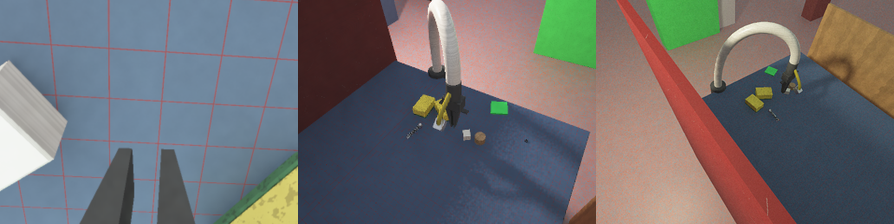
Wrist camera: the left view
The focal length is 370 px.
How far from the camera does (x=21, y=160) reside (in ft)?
0.380

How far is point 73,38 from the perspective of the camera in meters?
0.121

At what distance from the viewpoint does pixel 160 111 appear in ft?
0.440

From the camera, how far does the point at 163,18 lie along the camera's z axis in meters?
0.117

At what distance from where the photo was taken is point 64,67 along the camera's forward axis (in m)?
0.126

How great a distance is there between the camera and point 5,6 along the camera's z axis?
11.6 cm

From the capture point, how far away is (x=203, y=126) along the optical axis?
13.7cm
